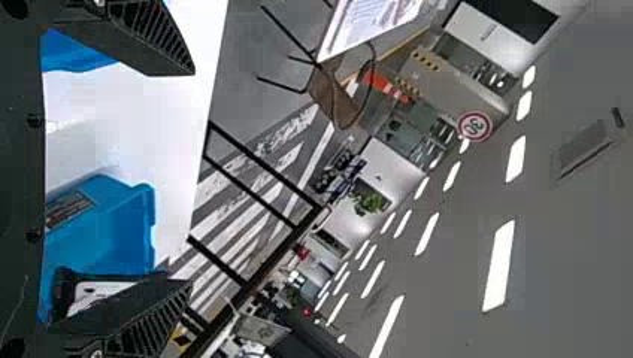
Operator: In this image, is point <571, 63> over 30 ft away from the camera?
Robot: no
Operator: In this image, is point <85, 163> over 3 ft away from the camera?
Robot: no
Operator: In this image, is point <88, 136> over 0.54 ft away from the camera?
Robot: yes
